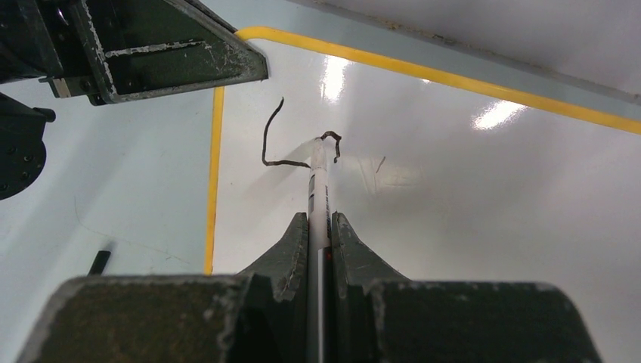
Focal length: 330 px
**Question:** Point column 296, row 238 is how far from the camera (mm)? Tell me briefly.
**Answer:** The camera is separated from point column 296, row 238 by 108 millimetres.

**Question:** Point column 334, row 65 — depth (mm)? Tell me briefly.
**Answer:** Along the camera's viewing axis, point column 334, row 65 is 173 millimetres out.

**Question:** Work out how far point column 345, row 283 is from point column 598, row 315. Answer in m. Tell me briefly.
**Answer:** Going straight from point column 345, row 283 to point column 598, row 315 covers 0.234 metres.

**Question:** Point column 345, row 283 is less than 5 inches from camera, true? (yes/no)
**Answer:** yes

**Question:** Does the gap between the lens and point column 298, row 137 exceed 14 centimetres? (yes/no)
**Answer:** yes

